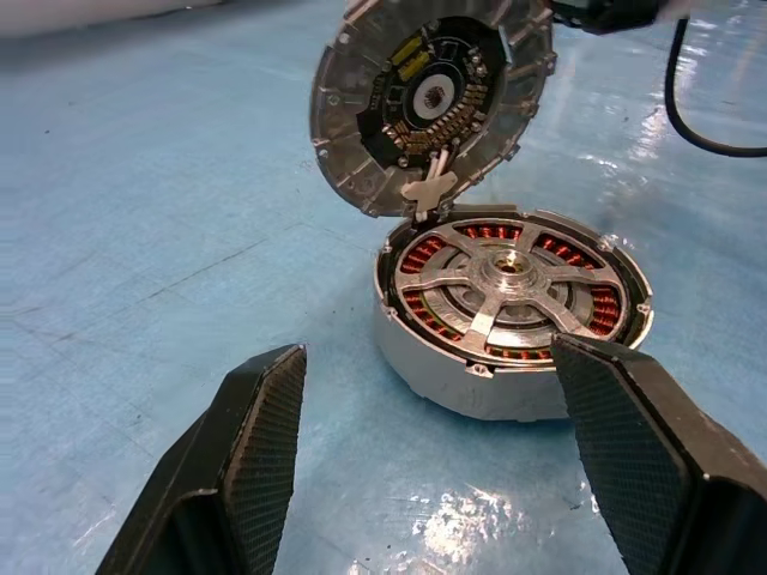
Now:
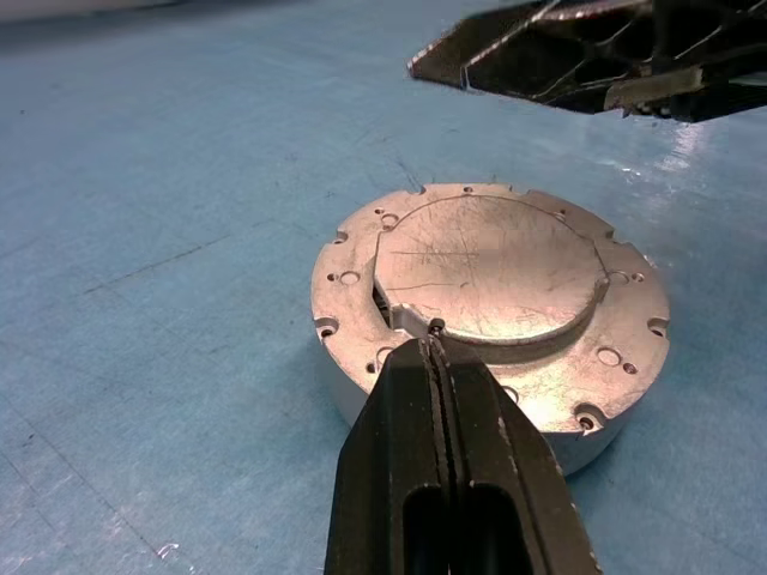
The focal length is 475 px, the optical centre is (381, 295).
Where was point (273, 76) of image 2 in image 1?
[276, 87]
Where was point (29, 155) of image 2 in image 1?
[67, 174]
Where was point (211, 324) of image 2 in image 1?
[266, 316]
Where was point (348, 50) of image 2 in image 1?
hidden
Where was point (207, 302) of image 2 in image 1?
[259, 298]
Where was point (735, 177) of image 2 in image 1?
[697, 166]
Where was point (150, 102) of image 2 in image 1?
[167, 118]
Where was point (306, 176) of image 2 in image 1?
[324, 182]
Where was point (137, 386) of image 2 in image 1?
[215, 371]
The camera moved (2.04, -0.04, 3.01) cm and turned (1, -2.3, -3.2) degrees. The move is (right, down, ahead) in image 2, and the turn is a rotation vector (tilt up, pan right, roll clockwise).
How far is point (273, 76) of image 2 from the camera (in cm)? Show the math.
Same point in image 1: (276, 87)
Lens distortion: small
Corrected for the turn = (276, 87) rotated by (-1, 2.3, 3.2) degrees = (308, 93)
Parallax in x = 308 - 273 = 35 px
Pixels from centre = 308 - 381 = -73 px
Depth = (focal length × move right - pixels from centre × move ahead) / parallax = (475 × 2.04 - (-73) × 3.01) / 35 = (969 - (-219.73)) / 35 = 1188.73 / 35 = 34.0 cm
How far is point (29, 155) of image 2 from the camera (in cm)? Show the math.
Same point in image 1: (67, 174)
Lens distortion: small
Corrected for the turn = (67, 174) rotated by (-1, 2.3, 3.2) degrees = (102, 169)
Parallax in x = 102 - 29 = 73 px
Pixels from centre = 102 - 381 = -279 px
Depth = (focal length × move right - pixels from centre × move ahead) / parallax = (475 × 2.04 - (-279) × 3.01) / 73 = (969 - (-839.79)) / 73 = 1808.79 / 73 = 24.8 cm
